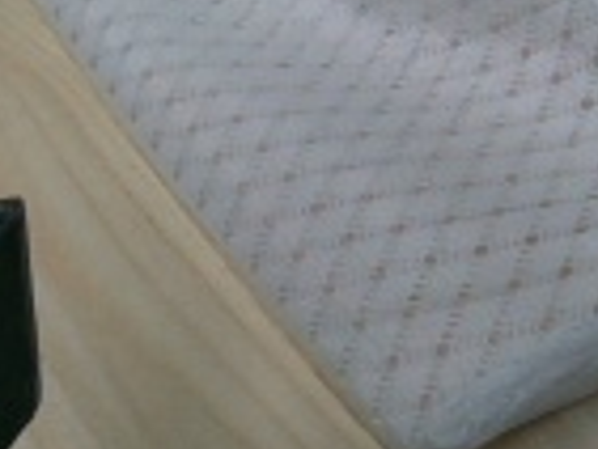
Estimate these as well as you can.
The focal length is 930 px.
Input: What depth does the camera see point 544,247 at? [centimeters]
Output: 13.5 cm.
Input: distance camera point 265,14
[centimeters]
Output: 16.3 cm.
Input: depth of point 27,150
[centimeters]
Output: 15.3 cm.
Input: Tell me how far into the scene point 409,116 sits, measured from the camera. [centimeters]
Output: 14.7 cm.
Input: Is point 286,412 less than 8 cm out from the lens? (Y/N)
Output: N.
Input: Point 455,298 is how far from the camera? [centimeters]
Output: 13.3 cm.
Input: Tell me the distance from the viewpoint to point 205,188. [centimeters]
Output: 14.6 cm.
